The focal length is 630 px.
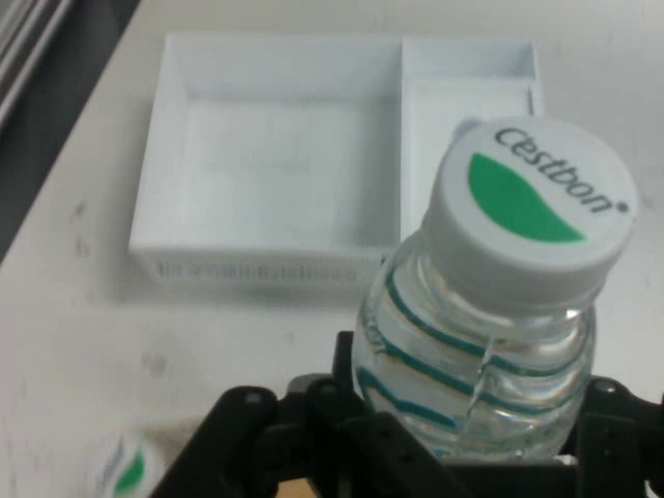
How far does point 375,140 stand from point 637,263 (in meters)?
0.233

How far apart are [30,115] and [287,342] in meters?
0.321

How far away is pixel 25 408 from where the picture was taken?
461mm

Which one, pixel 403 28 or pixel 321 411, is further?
pixel 403 28

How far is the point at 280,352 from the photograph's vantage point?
474mm

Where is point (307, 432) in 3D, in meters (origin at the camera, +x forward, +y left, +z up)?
(0.127, 0.005, -0.037)

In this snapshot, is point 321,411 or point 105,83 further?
point 105,83

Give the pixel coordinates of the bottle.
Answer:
(489,341)

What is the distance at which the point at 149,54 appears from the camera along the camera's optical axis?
59.6 centimetres

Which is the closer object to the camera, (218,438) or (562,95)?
(218,438)

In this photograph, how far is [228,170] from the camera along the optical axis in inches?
21.25

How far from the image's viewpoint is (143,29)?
24.07 inches

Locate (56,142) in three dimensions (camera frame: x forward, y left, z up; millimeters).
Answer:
(591, 258, 99)

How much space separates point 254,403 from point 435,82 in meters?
0.453

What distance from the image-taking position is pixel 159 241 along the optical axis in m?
0.481

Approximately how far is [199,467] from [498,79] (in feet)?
1.591

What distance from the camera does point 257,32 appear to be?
1.973 feet

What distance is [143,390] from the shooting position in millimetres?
465

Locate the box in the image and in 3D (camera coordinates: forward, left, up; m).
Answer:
[279,176], at (0.536, 0.045, 0.061)
